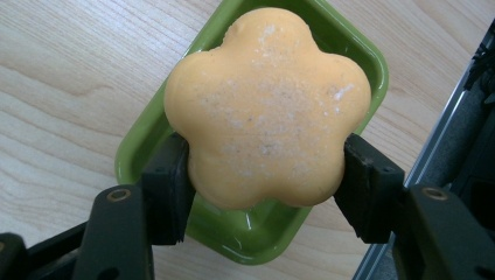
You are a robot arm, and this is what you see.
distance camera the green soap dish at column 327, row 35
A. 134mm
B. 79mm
A. 134mm
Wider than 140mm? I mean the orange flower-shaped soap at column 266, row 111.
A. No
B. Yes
A. No
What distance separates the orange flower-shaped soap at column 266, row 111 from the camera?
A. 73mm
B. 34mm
A. 73mm
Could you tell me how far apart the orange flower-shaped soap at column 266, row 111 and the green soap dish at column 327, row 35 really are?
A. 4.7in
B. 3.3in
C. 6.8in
B. 3.3in
